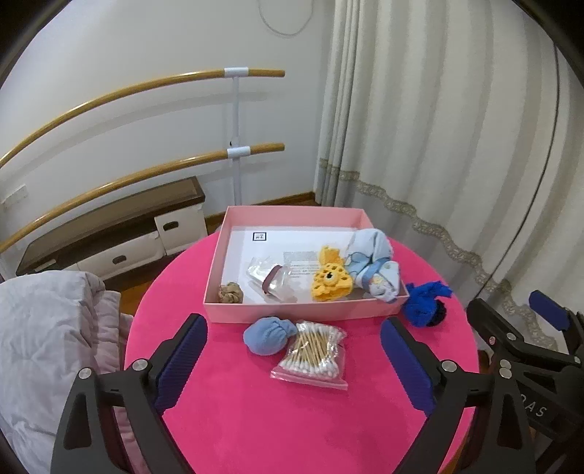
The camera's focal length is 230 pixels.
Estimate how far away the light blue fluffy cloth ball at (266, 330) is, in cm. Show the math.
True size ~ 5.0 cm
Edge pixels: (258, 319), (281, 349)
Apparent size = sqrt((281 - 258)**2 + (349 - 319)**2) = 38 px
Depth = focal length * true size / apparent size = 230 * 5.0 / 38 = 30.3 cm
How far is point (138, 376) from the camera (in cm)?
6.1
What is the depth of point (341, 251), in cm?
45.7
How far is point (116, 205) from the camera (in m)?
0.946
